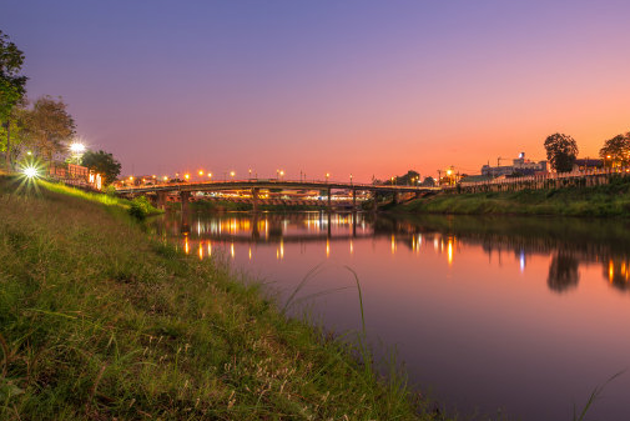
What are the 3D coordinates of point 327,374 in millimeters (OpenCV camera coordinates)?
(192, 2325, 5566)

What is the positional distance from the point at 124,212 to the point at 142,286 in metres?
36.2

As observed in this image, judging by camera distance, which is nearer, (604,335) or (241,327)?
(241,327)

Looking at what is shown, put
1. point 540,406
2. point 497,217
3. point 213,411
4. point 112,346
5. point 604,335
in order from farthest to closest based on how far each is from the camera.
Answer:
point 497,217 → point 604,335 → point 540,406 → point 112,346 → point 213,411

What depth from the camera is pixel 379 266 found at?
20013 millimetres

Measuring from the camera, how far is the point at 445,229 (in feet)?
146

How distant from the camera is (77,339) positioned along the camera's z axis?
3662 mm

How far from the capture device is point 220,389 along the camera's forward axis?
148 inches

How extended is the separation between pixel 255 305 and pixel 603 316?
9.55m

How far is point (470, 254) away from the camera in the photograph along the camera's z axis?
23.4 meters

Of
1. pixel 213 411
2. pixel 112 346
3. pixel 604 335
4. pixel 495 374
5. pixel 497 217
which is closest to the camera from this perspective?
pixel 213 411

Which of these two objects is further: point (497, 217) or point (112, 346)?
point (497, 217)

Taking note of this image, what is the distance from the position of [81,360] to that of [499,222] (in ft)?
180

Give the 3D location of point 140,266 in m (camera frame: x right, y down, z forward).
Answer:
(-3.85, 1.24, 8.88)

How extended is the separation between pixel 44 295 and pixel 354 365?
4.48m

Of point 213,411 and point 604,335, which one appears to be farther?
point 604,335

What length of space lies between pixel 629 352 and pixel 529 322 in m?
2.39

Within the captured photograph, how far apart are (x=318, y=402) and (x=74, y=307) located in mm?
2933

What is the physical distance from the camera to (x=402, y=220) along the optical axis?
7086 cm

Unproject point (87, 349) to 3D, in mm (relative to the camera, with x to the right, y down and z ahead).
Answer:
(-2080, 1274, 3741)

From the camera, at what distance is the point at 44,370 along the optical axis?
10.7 feet

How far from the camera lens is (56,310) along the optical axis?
14.3ft

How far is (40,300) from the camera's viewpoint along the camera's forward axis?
4344mm
